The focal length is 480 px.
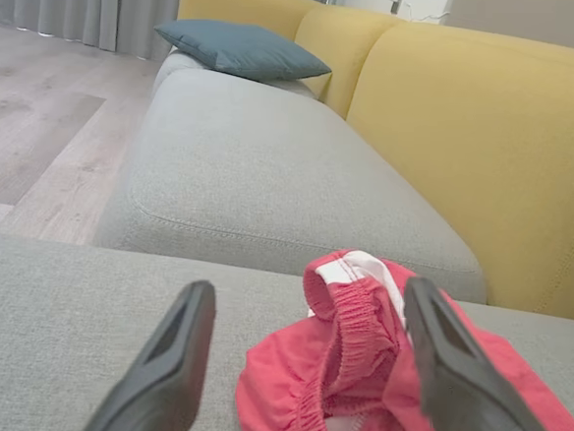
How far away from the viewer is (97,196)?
1.344 m

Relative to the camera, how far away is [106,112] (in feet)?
6.890

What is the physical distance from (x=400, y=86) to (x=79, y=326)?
3.769 feet

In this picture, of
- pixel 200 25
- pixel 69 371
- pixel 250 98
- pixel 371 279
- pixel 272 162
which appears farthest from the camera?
pixel 200 25

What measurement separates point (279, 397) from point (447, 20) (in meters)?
1.874

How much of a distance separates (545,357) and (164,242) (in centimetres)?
42.8

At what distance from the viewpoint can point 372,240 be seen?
66.5 centimetres

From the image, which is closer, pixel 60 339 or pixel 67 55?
pixel 60 339

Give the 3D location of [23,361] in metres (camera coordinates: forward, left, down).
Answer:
(0.272, 0.151, 0.083)

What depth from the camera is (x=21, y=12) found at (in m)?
3.374

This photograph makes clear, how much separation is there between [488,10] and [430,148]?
2.554ft

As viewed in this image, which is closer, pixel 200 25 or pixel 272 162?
pixel 272 162

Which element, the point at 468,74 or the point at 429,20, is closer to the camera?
the point at 468,74

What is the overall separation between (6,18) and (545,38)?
3454 mm

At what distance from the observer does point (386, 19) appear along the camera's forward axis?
1703 millimetres

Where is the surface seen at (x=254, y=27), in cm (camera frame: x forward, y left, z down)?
(191.9, 12.5, -72.6)

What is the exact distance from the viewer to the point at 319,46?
2.160m

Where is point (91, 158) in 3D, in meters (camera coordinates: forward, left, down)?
(1.590, 0.628, -0.181)

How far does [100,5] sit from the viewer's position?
343.1cm

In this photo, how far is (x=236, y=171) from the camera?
717 millimetres

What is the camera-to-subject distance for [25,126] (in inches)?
66.84

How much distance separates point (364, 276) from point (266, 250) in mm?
366

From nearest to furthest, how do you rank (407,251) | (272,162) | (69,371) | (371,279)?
(371,279), (69,371), (407,251), (272,162)
